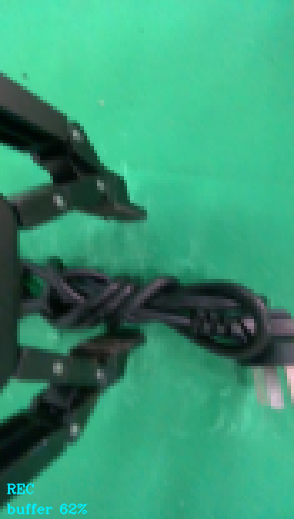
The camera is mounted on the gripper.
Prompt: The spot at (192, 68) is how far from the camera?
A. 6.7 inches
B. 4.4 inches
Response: A. 6.7 inches

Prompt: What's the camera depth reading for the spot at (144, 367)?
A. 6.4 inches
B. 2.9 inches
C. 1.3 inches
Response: A. 6.4 inches

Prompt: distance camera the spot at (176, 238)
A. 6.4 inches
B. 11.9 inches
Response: A. 6.4 inches

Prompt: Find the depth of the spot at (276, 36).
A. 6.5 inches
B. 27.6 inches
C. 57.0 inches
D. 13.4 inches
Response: A. 6.5 inches

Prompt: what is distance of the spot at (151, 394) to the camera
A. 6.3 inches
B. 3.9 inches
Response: A. 6.3 inches

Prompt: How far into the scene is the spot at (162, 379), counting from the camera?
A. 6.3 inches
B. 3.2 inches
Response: A. 6.3 inches

